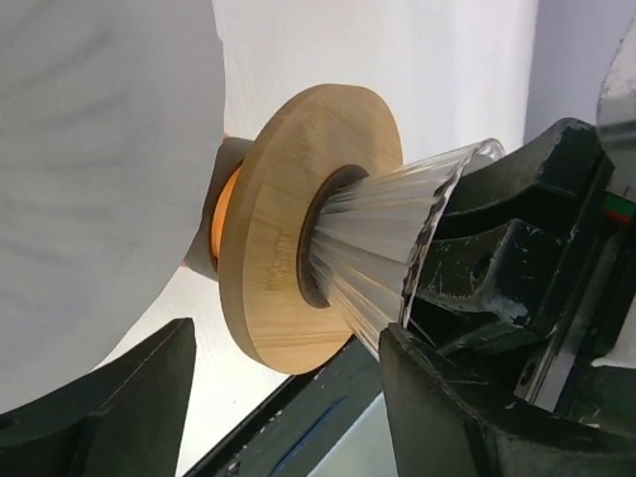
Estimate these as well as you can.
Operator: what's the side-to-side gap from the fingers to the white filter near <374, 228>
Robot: 30 millimetres right
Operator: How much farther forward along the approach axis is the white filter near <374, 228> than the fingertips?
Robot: about 37 millimetres
